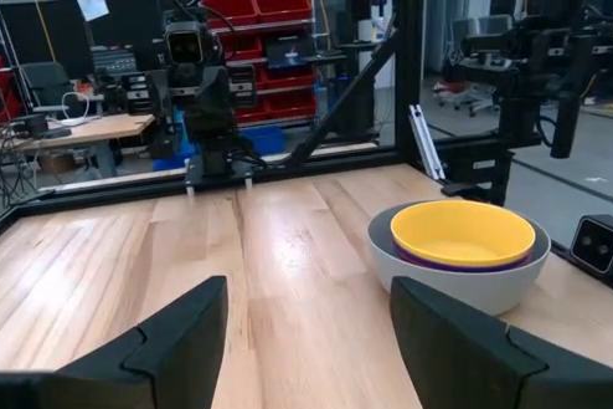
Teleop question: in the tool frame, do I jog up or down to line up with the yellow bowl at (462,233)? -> Down
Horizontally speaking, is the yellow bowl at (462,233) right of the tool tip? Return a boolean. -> True
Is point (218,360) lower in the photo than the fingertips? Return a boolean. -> True
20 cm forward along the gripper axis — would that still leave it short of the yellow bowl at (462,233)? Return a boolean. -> True
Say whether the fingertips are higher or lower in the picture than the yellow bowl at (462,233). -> Lower
